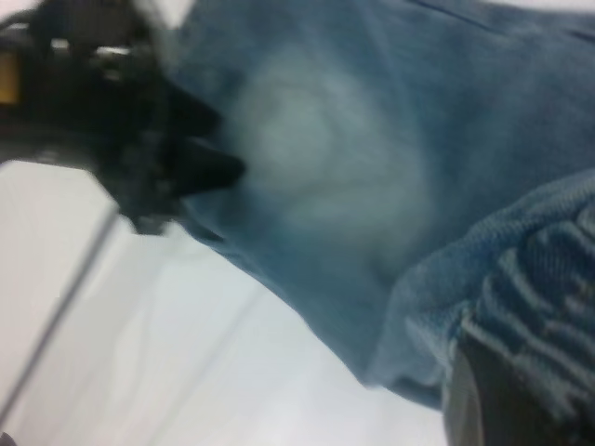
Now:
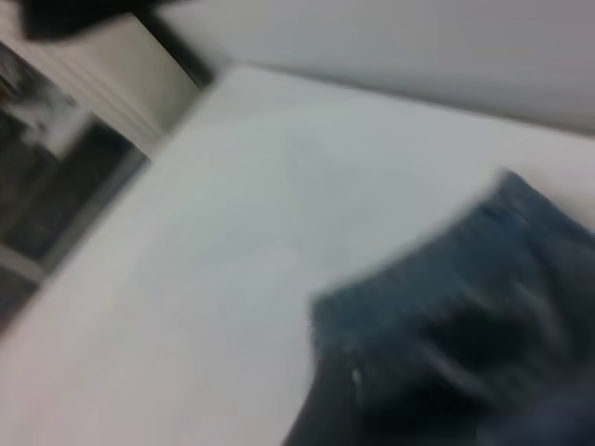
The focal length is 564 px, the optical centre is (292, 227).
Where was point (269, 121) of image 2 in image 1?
out of view
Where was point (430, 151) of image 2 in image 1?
out of view
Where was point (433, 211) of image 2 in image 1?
out of view
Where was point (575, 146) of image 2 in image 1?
out of view
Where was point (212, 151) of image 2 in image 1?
out of view
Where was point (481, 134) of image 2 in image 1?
out of view
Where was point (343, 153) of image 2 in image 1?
out of view
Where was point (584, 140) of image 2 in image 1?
out of view
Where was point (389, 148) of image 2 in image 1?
out of view
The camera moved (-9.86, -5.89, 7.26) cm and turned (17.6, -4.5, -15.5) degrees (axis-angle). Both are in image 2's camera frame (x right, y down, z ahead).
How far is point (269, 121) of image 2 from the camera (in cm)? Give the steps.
Same point in image 1: out of view, so can't triangulate
Estimated depth ≈ 66.5 cm
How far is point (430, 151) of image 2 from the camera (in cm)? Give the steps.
Same point in image 1: out of view, so can't triangulate
Estimated depth ≈ 48.4 cm
